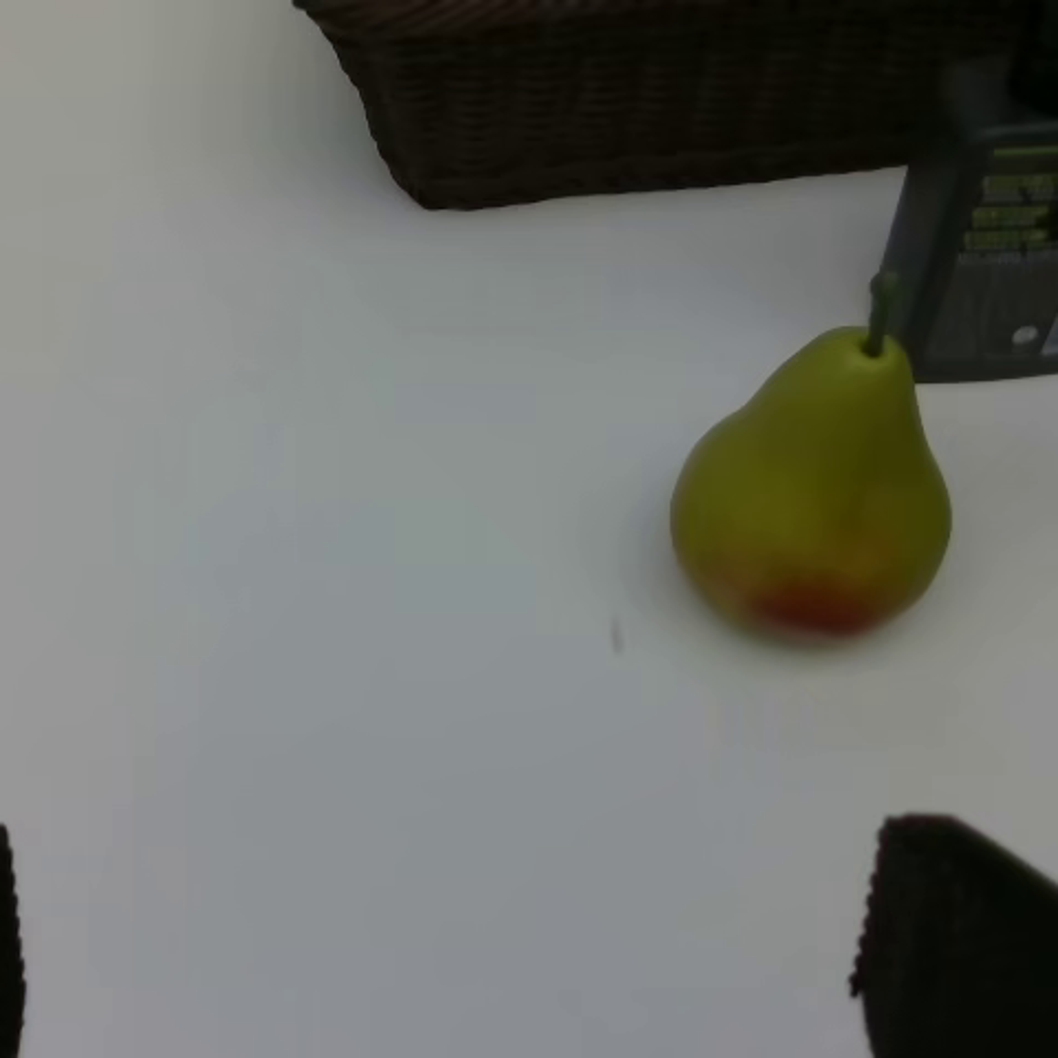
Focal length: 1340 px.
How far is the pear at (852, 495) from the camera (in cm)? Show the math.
Actual size: about 6.5 cm
Opposite edges: (758, 393), (931, 581)
Size in the image = sqrt((931 - 758)^2 + (581 - 393)^2) = 255 px
Depth = focal length * actual size / size in the image = 1340 * 6.5 / 255 = 34.2 cm
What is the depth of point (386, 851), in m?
0.335
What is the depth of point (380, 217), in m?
0.486
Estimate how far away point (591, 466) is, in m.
0.409
